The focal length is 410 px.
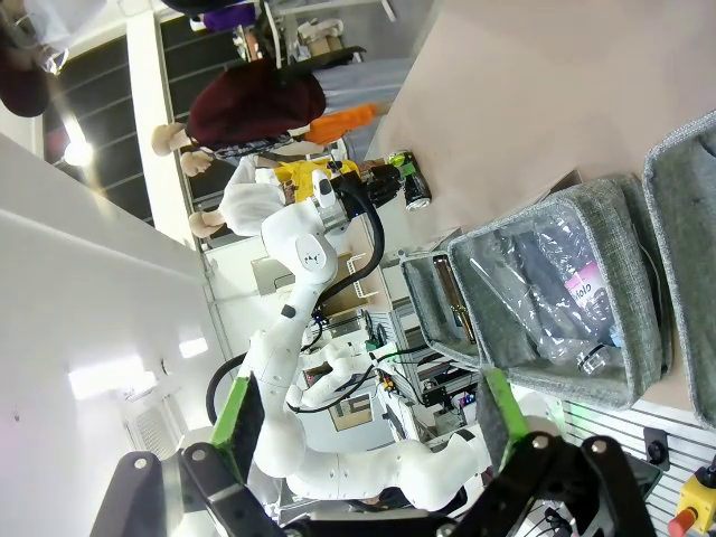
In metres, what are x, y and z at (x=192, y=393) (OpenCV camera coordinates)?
(-1.630, 1.135, 3.644)

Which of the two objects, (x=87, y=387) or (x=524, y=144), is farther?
(x=87, y=387)

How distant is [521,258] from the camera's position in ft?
1.827

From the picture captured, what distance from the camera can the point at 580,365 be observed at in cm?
42.2

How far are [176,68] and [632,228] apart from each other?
23.252 feet

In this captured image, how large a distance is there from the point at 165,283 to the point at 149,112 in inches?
122.64

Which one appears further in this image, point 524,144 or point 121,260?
point 121,260

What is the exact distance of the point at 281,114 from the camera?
1843mm

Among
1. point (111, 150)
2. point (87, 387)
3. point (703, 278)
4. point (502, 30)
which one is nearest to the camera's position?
point (703, 278)

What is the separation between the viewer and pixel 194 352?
4158 millimetres

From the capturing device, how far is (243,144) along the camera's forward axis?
6.410ft

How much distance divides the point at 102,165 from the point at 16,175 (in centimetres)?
364.9

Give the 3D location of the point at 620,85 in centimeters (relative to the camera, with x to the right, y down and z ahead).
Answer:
(24.6, -18.1, 29.4)

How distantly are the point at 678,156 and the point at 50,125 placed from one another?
6.812 metres

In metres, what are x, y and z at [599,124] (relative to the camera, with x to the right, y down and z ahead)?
(0.247, -0.157, 0.343)

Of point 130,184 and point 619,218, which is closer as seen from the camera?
point 619,218

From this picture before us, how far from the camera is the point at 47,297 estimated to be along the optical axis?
1868mm

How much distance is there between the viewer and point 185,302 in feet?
14.639

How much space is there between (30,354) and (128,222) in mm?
2155

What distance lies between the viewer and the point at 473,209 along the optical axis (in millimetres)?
681

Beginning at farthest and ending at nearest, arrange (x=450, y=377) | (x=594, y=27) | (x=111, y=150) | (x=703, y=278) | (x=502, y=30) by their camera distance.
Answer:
(x=111, y=150), (x=450, y=377), (x=502, y=30), (x=594, y=27), (x=703, y=278)

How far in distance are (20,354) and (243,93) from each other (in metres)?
1.705

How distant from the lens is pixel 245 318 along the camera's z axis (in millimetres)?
5762
